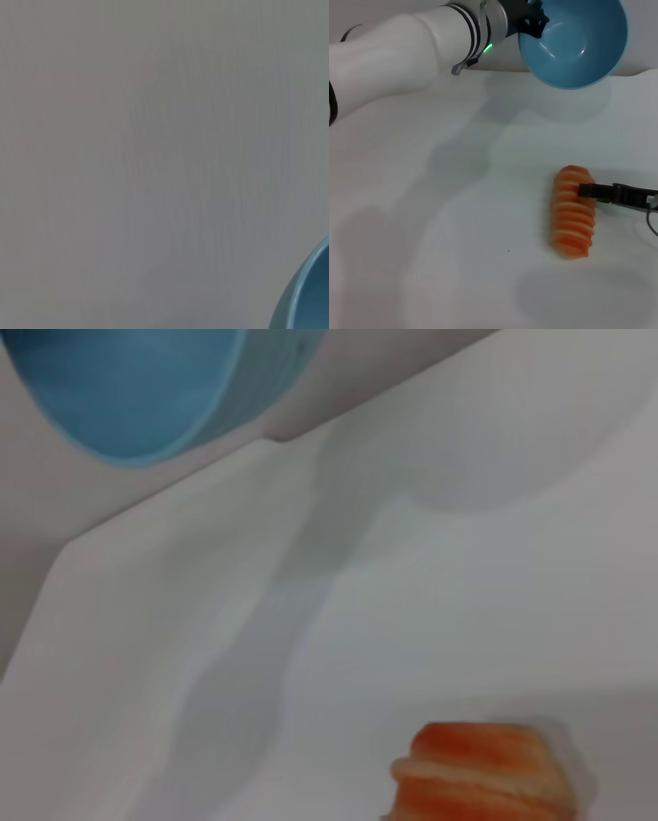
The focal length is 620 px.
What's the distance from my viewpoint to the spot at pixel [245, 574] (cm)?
The depth is 44.6 centimetres.
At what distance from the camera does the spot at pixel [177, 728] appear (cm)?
Somewhere near 42.2 centimetres.
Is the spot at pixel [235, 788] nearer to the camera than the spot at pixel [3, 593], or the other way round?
The spot at pixel [235, 788] is nearer the lens.
